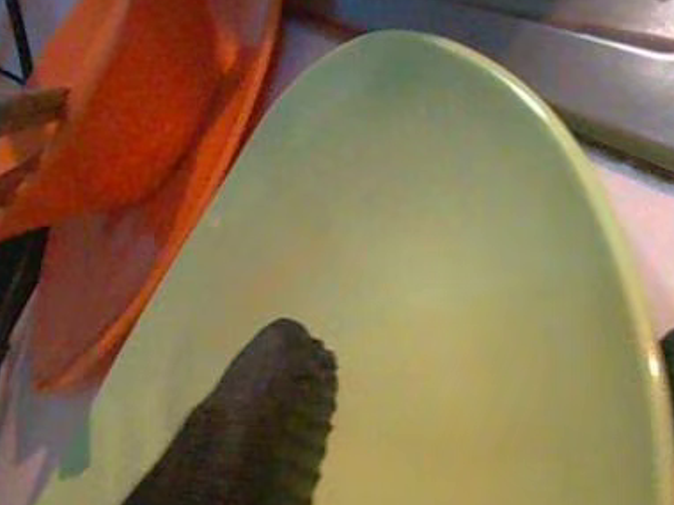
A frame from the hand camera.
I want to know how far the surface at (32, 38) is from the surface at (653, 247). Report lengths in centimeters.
46.0

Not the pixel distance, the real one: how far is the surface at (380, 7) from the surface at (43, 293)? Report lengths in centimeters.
23.6

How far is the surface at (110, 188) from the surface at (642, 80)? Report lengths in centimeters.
22.8

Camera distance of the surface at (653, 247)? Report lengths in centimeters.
11.2

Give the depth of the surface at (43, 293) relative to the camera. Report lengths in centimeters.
37.6

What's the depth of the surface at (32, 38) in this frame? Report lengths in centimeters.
48.2

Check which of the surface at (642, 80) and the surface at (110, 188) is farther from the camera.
surface at (110, 188)

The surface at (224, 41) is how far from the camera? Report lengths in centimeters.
31.9

